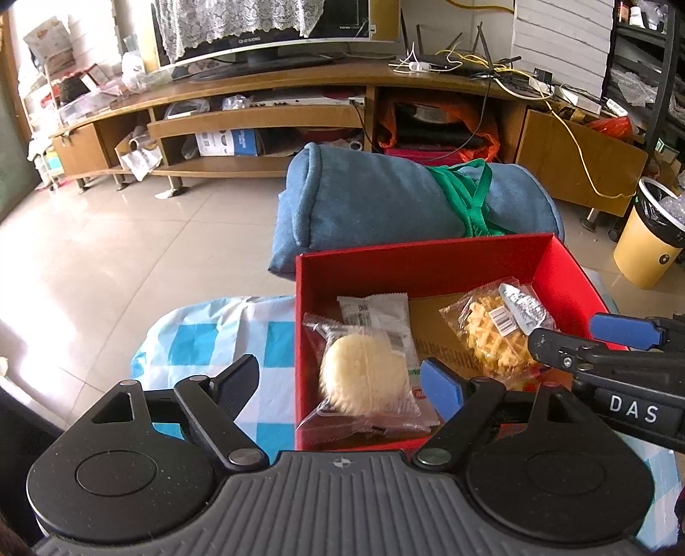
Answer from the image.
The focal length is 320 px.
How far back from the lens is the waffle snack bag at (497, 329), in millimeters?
255 millimeters.
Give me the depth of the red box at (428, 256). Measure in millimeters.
304 millimeters.
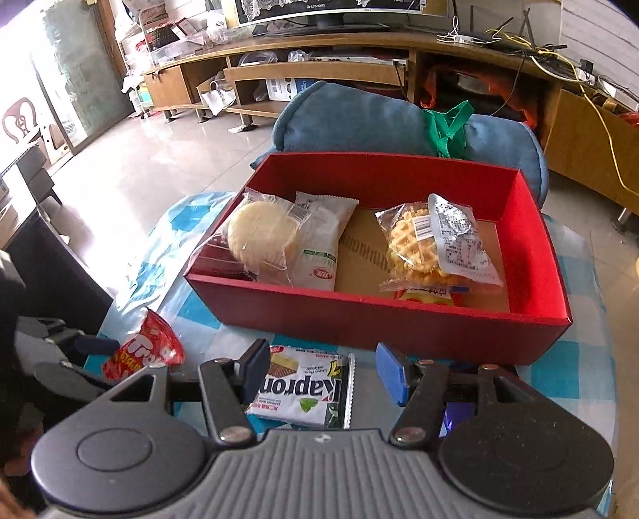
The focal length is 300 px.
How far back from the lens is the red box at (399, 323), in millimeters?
187 millimeters.
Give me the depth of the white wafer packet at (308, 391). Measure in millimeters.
202 millimeters.
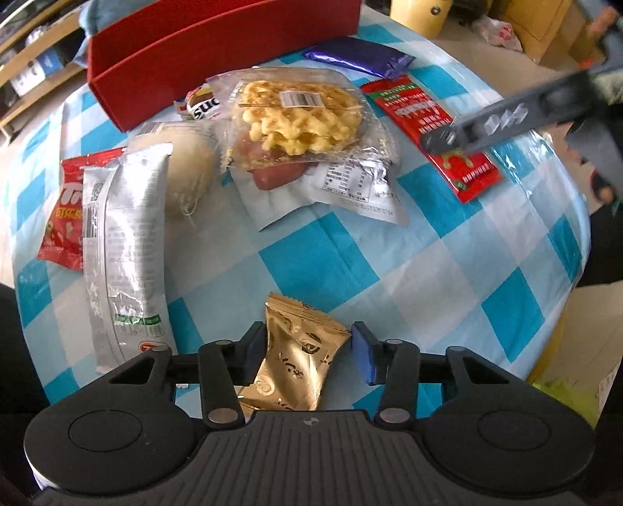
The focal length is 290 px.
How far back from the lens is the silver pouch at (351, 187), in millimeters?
172 millimeters.
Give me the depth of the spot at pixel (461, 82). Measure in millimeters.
251 millimeters.
